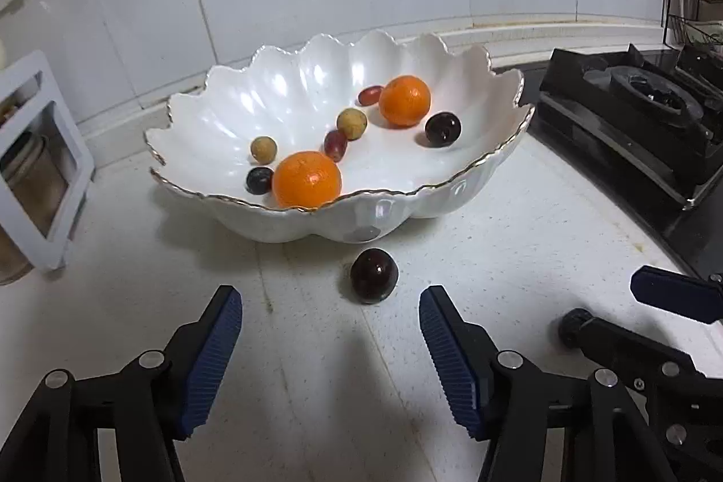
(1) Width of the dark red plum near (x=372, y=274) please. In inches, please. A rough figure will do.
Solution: 1 in.
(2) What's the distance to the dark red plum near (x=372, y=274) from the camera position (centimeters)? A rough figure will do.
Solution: 18 cm.
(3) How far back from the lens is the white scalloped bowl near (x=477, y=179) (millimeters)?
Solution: 165 mm.
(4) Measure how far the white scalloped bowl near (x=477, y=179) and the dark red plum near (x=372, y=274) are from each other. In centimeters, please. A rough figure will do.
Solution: 7 cm.
